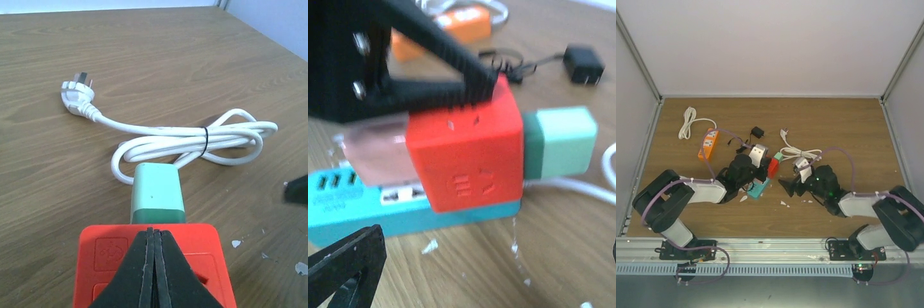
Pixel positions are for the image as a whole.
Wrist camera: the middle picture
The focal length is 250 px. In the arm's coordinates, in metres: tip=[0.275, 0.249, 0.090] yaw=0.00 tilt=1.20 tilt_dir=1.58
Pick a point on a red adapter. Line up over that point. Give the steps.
Red adapter: at (466, 161)
Where the gripper would land: (505, 297)
Error right in the picture ~ -0.017 m
Error up in the picture ~ 0.046 m
Picture right, in the arm's axes = (cos(yaw), sin(yaw)) = (cos(0.00), sin(0.00)) = (1.000, 0.000)
Picture up, in the arm's axes = (-sin(yaw), cos(yaw)) = (0.000, 1.000)
Move = error right * picture right + error up * picture up = -0.017 * (1.000, 0.000) + 0.046 * (0.000, 1.000) = (-0.017, 0.046) m
Target = tip + move = (0.275, 0.249) + (-0.017, 0.046) = (0.258, 0.295) m
Distance to move = sqrt((-0.017)**2 + 0.046**2) = 0.049 m
Lined up before moving (within 0.02 m)? 0.049 >= 0.02, so no
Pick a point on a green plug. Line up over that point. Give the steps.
Green plug: at (563, 142)
Where the gripper would land: (505, 297)
Error right in the picture ~ 0.037 m
Error up in the picture ~ 0.064 m
Picture right, in the arm's axes = (cos(yaw), sin(yaw)) = (cos(0.00), sin(0.00)) = (1.000, 0.000)
Picture up, in the arm's axes = (-sin(yaw), cos(yaw)) = (0.000, 1.000)
Move = error right * picture right + error up * picture up = 0.037 * (1.000, 0.000) + 0.064 * (0.000, 1.000) = (0.037, 0.064) m
Target = tip + move = (0.275, 0.249) + (0.037, 0.064) = (0.312, 0.313) m
Distance to move = sqrt(0.037**2 + 0.064**2) = 0.074 m
Lined up before moving (within 0.02 m)? 0.074 >= 0.02, so no
